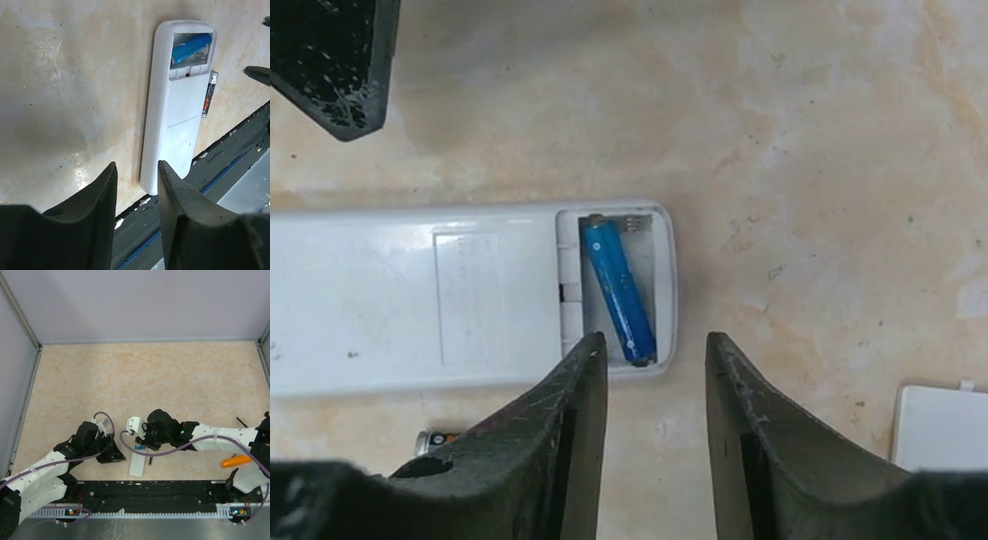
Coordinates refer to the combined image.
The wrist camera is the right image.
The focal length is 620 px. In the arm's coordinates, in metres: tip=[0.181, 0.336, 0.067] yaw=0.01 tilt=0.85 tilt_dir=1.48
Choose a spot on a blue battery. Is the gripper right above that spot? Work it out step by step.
Blue battery: pixel (619, 289)
Going straight down, the gripper lands at: (644, 327)
Gap right in the picture: about -0.008 m
Gap up in the picture: about 0.011 m
Picture right, in the arm's axes = (cos(yaw), sin(yaw)) = (cos(0.01), sin(0.01)) = (1.000, 0.010)
Picture up, in the arm's axes = (-sin(yaw), cos(yaw)) = (-0.010, 1.000)
Move = gap right * picture right + gap up * picture up = -0.008 * (1.000, 0.010) + 0.011 * (-0.010, 1.000) = (-0.008, 0.011) m
Target = tip + move = (0.181, 0.336) + (-0.008, 0.011) = (0.173, 0.347) m
Distance to move = sqrt((-0.008)^2 + 0.011^2) = 0.014 m
Lined up (within 0.02 m)? 0.014 < 0.02, so yes
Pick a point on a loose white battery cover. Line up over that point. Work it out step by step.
Loose white battery cover: pixel (963, 427)
Going straight down, the gripper lands at: (644, 327)
Gap right in the picture: about 0.110 m
Gap up in the picture: about -0.036 m
Picture right, in the arm's axes = (cos(yaw), sin(yaw)) = (cos(0.01), sin(0.01)) = (1.000, 0.010)
Picture up, in the arm's axes = (-sin(yaw), cos(yaw)) = (-0.010, 1.000)
Move = gap right * picture right + gap up * picture up = 0.110 * (1.000, 0.010) + (-0.036) * (-0.010, 1.000) = (0.110, -0.035) m
Target = tip + move = (0.181, 0.336) + (0.110, -0.035) = (0.291, 0.301) m
Distance to move = sqrt(0.110^2 + (-0.035)^2) = 0.115 m
Lined up already (within 0.02 m)? 0.115 >= 0.02, so no
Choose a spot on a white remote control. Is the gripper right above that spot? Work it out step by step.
White remote control: pixel (395, 297)
Going straight down, the gripper lands at: (644, 327)
Gap right in the picture: about -0.071 m
Gap up in the picture: about 0.010 m
Picture right, in the arm's axes = (cos(yaw), sin(yaw)) = (cos(0.01), sin(0.01)) = (1.000, 0.010)
Picture up, in the arm's axes = (-sin(yaw), cos(yaw)) = (-0.010, 1.000)
Move = gap right * picture right + gap up * picture up = -0.071 * (1.000, 0.010) + 0.010 * (-0.010, 1.000) = (-0.071, 0.009) m
Target = tip + move = (0.181, 0.336) + (-0.071, 0.009) = (0.110, 0.345) m
Distance to move = sqrt((-0.071)^2 + 0.009^2) = 0.072 m
Lined up (within 0.02 m)? 0.072 >= 0.02, so no
